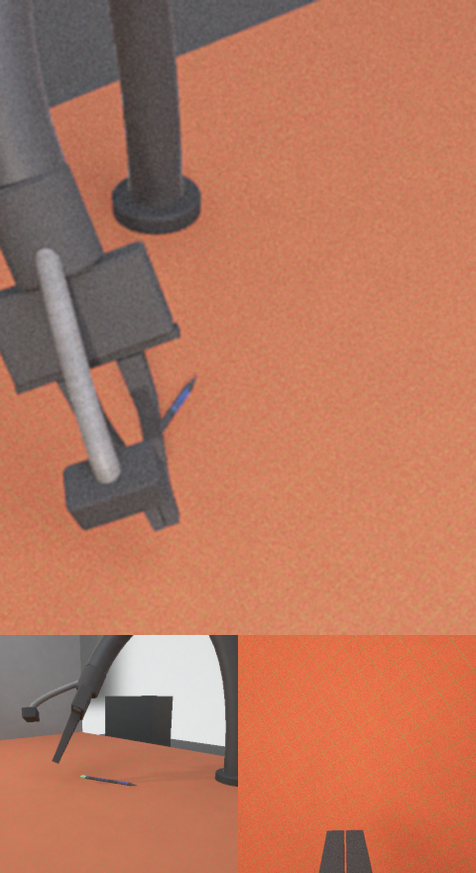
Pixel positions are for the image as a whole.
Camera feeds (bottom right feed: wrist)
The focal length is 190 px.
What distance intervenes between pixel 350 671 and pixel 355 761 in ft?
0.223

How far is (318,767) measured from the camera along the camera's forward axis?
15.6 centimetres

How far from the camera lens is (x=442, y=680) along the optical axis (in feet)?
0.432

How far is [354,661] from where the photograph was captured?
0.474 feet

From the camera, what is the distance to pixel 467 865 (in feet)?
0.440

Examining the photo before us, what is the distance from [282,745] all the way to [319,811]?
64 mm

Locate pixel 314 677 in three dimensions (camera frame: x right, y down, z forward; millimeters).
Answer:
(-34, -61, 153)

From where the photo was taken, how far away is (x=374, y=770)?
0.477ft

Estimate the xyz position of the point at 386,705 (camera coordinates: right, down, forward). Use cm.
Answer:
(2.2, -3.5, 14.1)

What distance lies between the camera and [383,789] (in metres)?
0.144

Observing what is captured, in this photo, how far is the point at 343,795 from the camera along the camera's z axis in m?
0.152

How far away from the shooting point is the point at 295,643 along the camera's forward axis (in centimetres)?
15.5

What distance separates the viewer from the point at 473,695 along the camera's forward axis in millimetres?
128

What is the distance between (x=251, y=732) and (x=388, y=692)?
12.4cm

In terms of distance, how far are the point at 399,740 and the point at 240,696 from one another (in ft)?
0.482

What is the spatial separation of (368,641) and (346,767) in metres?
0.094

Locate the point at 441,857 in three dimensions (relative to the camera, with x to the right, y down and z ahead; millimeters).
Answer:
(58, 72, 138)
